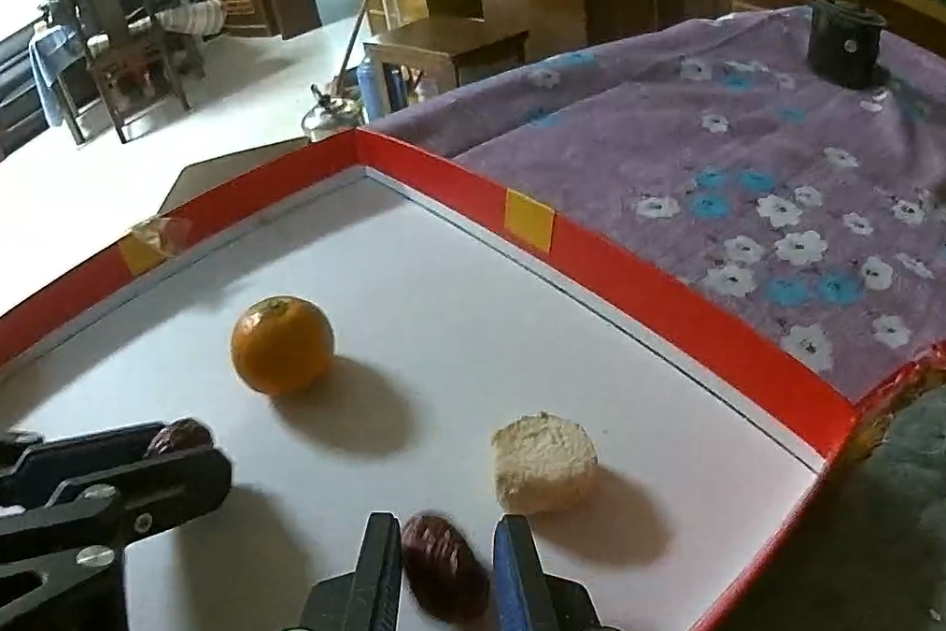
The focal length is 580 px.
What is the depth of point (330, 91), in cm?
198.4
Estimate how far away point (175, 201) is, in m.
0.873
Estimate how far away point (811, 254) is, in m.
0.207
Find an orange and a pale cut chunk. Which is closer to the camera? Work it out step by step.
Orange: at (283, 337), depth ≈ 16.8 cm
Pale cut chunk: at (543, 455), depth ≈ 14.1 cm
Compare the depths: 14.1 < 16.8
Closer to the camera: pale cut chunk
